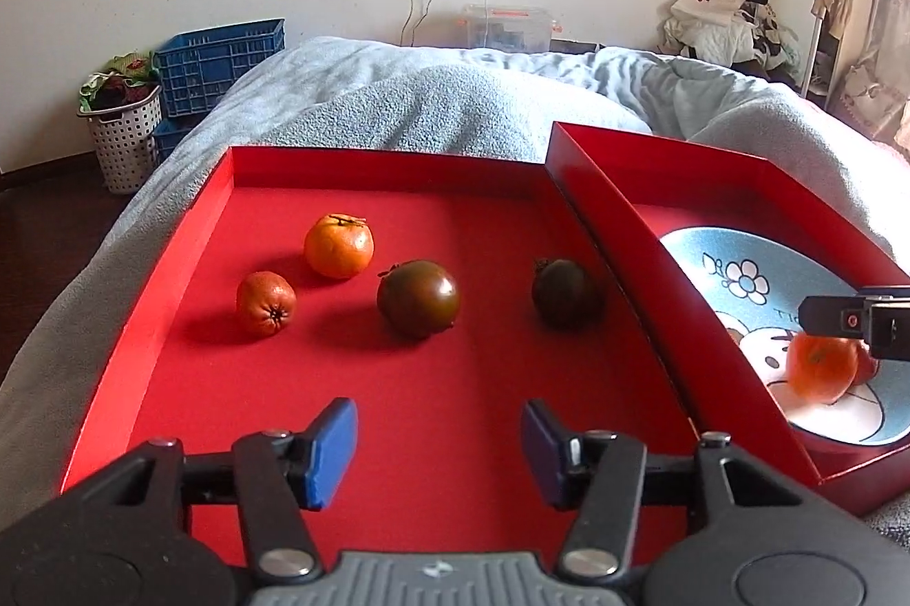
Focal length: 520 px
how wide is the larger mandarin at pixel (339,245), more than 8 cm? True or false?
False.
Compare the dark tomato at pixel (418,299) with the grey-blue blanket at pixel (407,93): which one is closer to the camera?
The dark tomato.
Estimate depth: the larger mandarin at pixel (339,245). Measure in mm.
About 275 mm.
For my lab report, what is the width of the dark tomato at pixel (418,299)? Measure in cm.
About 4.0 cm.
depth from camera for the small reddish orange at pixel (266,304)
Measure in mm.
About 233 mm.
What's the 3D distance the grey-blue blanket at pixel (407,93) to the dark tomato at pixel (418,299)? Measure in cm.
About 24.8 cm.
